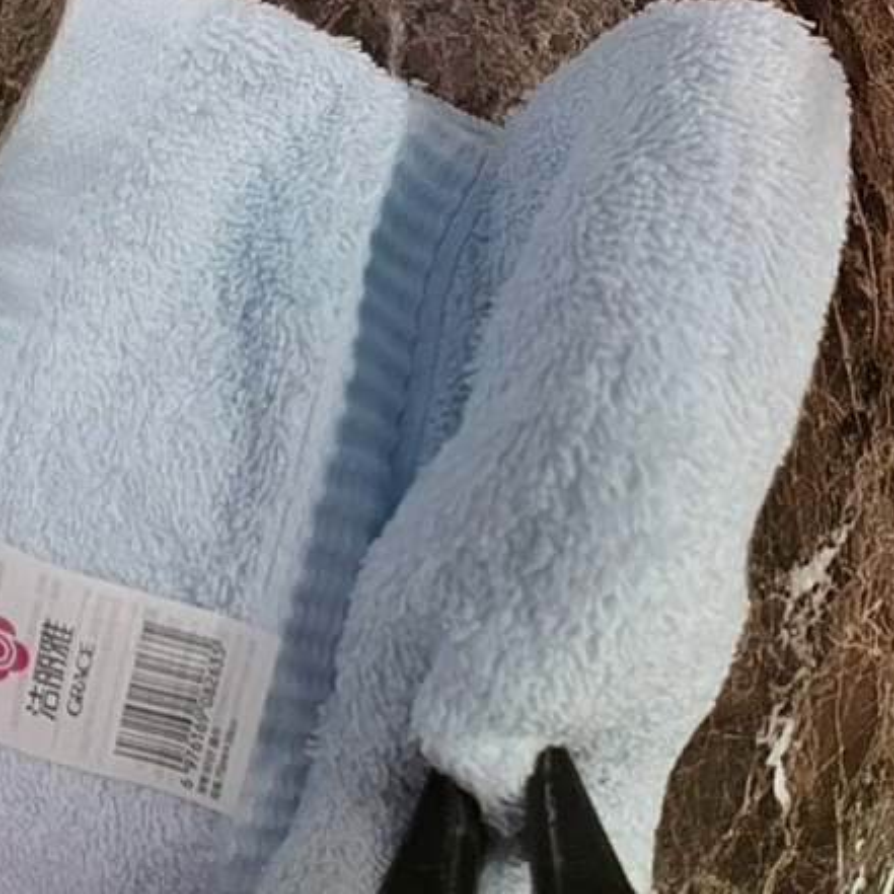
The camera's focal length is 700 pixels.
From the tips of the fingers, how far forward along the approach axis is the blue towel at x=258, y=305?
Roughly 3 centimetres ahead of the tips.
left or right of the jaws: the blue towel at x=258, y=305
Left.
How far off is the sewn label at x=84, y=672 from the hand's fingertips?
It measures 6 centimetres.
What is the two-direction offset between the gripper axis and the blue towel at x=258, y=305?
It's 4 centimetres to the left and 6 centimetres up.
